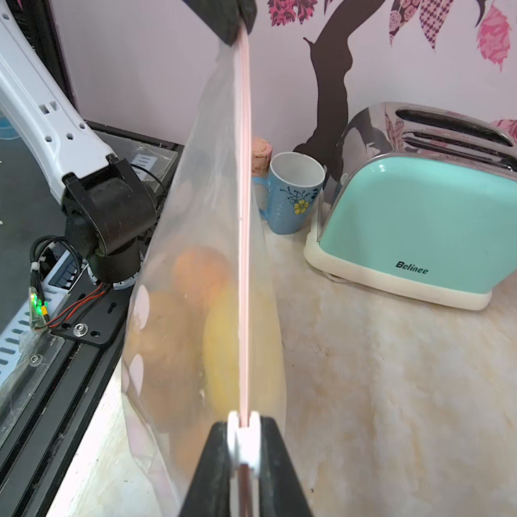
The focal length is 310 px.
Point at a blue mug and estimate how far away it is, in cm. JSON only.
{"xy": [287, 191], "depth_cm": 43.3}
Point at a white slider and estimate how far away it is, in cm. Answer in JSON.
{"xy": [245, 442], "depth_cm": 8.3}
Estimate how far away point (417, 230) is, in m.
0.383
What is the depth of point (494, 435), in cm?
35.7
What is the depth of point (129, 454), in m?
0.297
